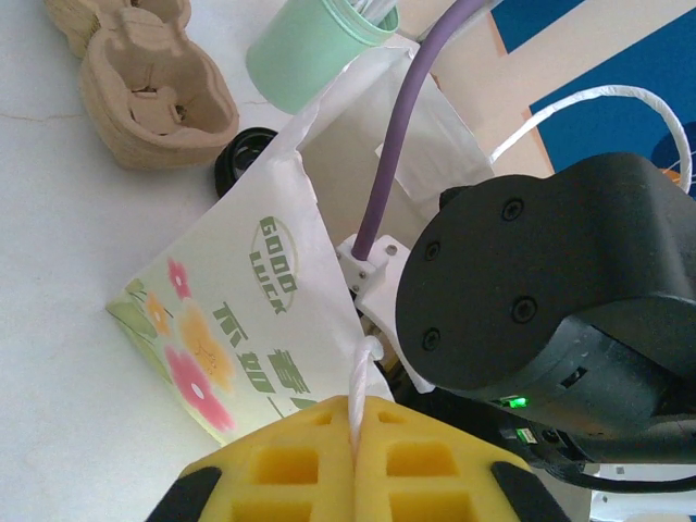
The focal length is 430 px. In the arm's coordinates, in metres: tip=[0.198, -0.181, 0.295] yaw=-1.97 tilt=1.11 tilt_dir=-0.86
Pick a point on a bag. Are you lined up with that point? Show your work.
Bag: at (243, 318)
Going straight down, the gripper lands at: (72, 461)
Error right in the picture ≈ 0.016 m
Error up in the picture ≈ 0.054 m
Picture right, in the arm's axes = (cos(yaw), sin(yaw)) = (cos(-1.97), sin(-1.97)) = (-0.389, -0.921)
Picture up, in the arm's axes = (-sin(yaw), cos(yaw)) = (0.921, -0.389)
Move = error right × picture right + error up × picture up = 0.016 × (-0.389, -0.921) + 0.054 × (0.921, -0.389) = (0.044, -0.036) m
Goal = tip + move = (0.198, -0.181) + (0.044, -0.036) = (0.242, -0.217) m
Length of the move = √(0.044² + (-0.036)²) = 0.057 m
Lined up (within 0.02 m)? 0.057 ≥ 0.02, so no
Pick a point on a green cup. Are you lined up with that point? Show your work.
Green cup: at (312, 38)
Going straight down, the gripper lands at: (72, 461)
Error right in the picture ≈ 0.094 m
Error up in the picture ≈ 0.400 m
Picture right, in the arm's axes = (cos(yaw), sin(yaw)) = (cos(-1.97), sin(-1.97)) = (-0.389, -0.921)
Picture up, in the arm's axes = (-sin(yaw), cos(yaw)) = (0.921, -0.389)
Move = error right × picture right + error up × picture up = 0.094 × (-0.389, -0.921) + 0.400 × (0.921, -0.389) = (0.332, -0.242) m
Goal = tip + move = (0.198, -0.181) + (0.332, -0.242) = (0.530, -0.423) m
Length of the move = √(0.332² + (-0.242)²) = 0.411 m
Lined up (within 0.02 m)? 0.411 ≥ 0.02, so no
